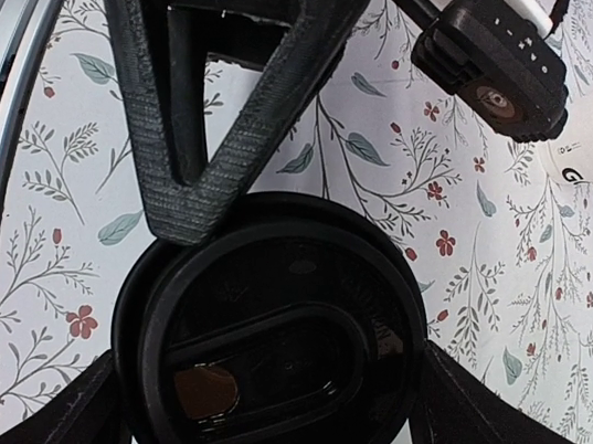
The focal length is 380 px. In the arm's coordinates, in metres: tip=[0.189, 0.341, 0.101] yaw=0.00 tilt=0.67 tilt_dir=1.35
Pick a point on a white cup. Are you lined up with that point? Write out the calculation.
White cup: at (583, 156)
Where the gripper would land, going straight down: (269, 369)
Offset right in the image ≈ 0.261 m
Offset up in the image ≈ 0.087 m
Image right, in the arm's axes = (cos(yaw), sin(yaw)) = (cos(0.00), sin(0.00)) = (1.000, 0.000)
Image up, in the arm's axes = (-sin(yaw), cos(yaw)) = (0.000, 1.000)
Move = offset right × image right + offset up × image up = 0.261 × (1.000, 0.000) + 0.087 × (0.000, 1.000) = (0.261, 0.087) m
Goal = tip + move = (0.189, 0.341) + (0.261, 0.087) = (0.450, 0.428) m
Distance to move = √(0.261² + 0.087²) = 0.275 m
Lined up (within 0.02 m)? 0.275 ≥ 0.02, so no
